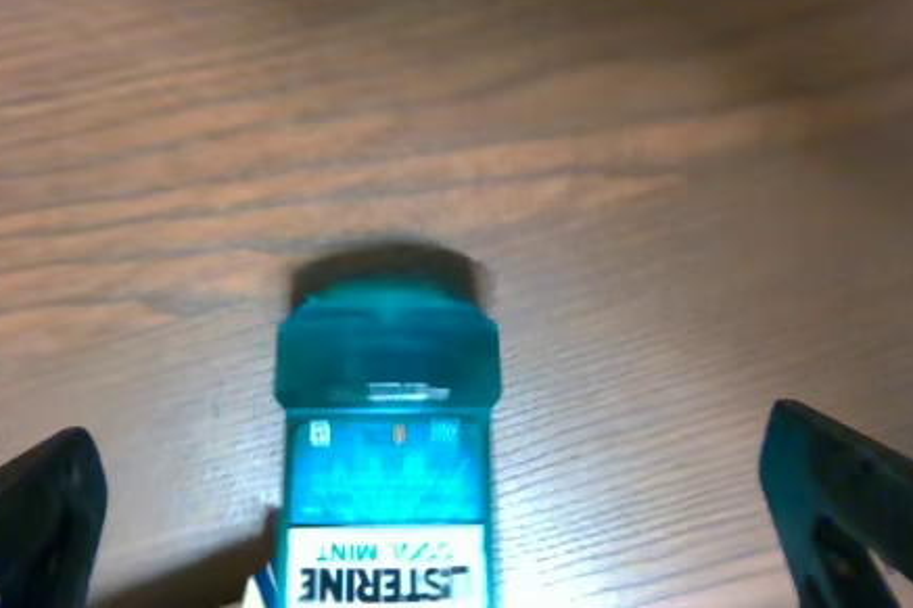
- In 3D, how far are the fingertips from the blue bottle at pixel (389, 335)?
- 13 centimetres from the fingertips.
